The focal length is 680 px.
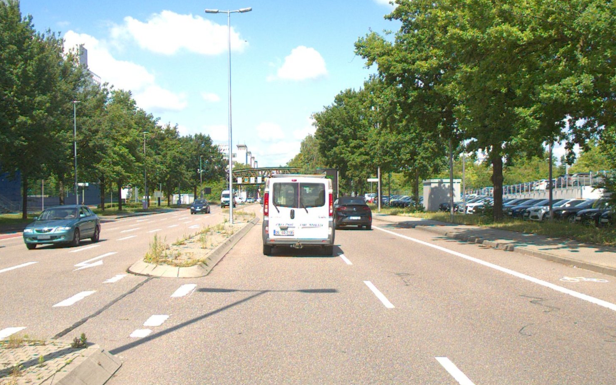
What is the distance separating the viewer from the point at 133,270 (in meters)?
13.7

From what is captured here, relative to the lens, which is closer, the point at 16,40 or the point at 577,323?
the point at 577,323

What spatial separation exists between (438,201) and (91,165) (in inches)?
1457

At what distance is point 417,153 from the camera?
53746 millimetres

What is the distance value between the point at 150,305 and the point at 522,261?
10448mm

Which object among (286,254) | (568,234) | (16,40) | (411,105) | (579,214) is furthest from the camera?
(16,40)

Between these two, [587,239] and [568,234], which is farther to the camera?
[568,234]

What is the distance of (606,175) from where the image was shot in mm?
21538

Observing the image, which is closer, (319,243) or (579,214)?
(319,243)

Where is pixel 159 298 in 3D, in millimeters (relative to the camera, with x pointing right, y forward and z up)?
(-2218, 10081, -1514)

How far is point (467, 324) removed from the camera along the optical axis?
8.24 meters

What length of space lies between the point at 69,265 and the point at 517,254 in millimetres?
11707

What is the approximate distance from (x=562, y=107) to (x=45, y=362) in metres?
19.1

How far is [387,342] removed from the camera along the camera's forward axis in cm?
711

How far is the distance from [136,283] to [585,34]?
12.7 m

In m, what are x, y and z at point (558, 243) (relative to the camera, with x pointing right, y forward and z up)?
(7.42, 20.12, -1.45)

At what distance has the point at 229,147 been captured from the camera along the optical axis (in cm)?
3353

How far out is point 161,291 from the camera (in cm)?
1067

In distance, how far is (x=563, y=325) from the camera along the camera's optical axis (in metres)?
8.35

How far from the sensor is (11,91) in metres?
43.4

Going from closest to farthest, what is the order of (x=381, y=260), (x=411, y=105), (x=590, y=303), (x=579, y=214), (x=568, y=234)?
1. (x=590, y=303)
2. (x=381, y=260)
3. (x=568, y=234)
4. (x=579, y=214)
5. (x=411, y=105)

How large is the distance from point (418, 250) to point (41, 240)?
1277 cm

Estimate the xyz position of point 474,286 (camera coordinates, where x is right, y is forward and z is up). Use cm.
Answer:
(291, 1187, -156)
